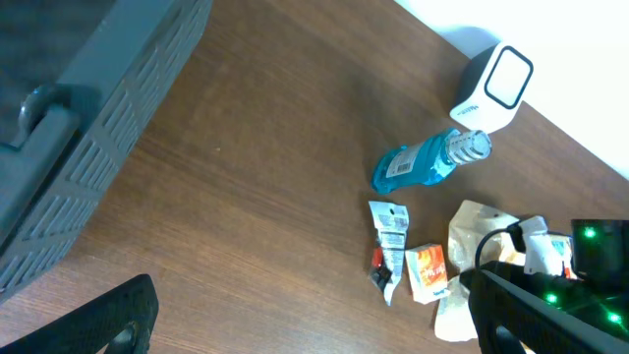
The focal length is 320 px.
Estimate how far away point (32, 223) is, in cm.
16.9
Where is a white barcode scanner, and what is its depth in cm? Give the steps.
Pixel: (498, 70)
Endpoints: (462, 76), (521, 99)
Size in pixels = sqrt((521 - 462)^2 + (99 - 76)^2) = 63 px
Actual size ≈ 10.2 cm
Distance from the camera = focal length * actual size / size in pixels = 320 * 10.2 / 63 = 51.8 cm
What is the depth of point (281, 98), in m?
0.437
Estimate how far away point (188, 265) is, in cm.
36.4
